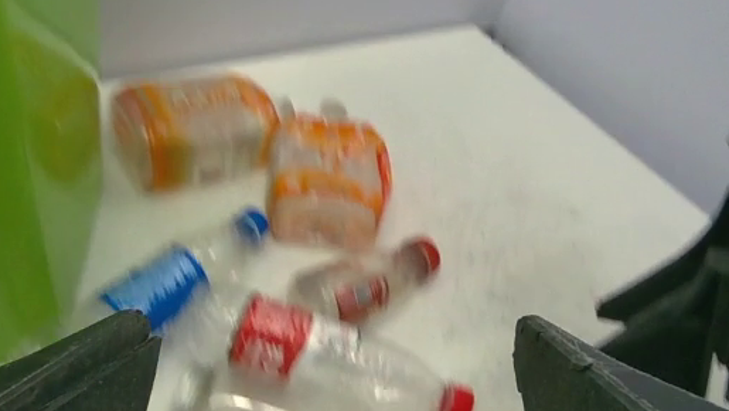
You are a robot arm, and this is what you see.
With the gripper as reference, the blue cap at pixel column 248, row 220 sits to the left.
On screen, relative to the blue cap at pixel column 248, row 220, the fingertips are lower.
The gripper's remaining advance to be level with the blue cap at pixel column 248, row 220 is 28 centimetres.
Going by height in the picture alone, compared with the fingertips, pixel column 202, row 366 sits lower.
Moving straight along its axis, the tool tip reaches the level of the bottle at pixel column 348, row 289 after 20 centimetres.
